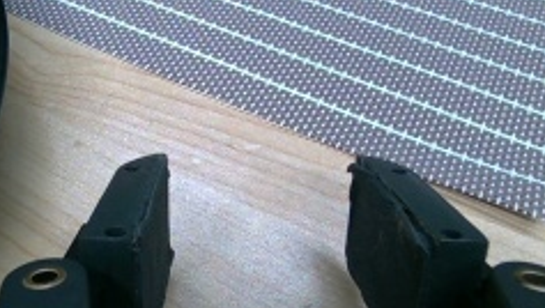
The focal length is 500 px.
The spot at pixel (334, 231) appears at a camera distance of 12 centimeters.
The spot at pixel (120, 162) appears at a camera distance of 13 centimeters.
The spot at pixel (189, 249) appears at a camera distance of 11 centimeters.
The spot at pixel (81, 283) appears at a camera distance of 6 centimeters.
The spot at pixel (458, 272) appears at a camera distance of 7 centimeters.
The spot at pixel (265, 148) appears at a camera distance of 13 centimeters.
